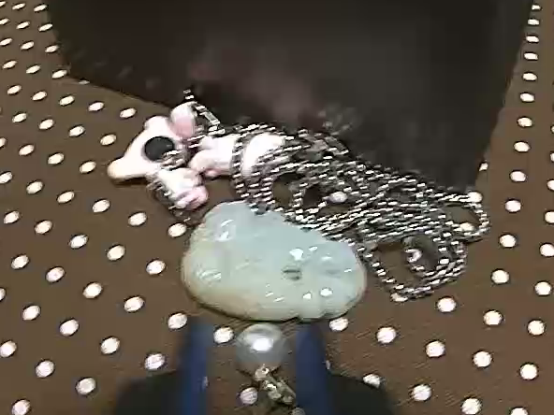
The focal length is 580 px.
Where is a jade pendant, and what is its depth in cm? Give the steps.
Position in the image: (270, 277)
Endpoints: (188, 241), (359, 301)
Size in pixels = √((359 - 188)² + (301 - 241)²) = 181 px
Actual size ≈ 4.3 cm
Depth = focal length · actual size / size in pixels = 580 · 4.3 / 181 = 13.8 cm
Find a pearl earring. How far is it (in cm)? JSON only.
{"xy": [261, 351], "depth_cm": 12.1}
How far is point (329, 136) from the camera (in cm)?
15.7
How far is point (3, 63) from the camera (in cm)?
20.2
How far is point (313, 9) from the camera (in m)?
0.128
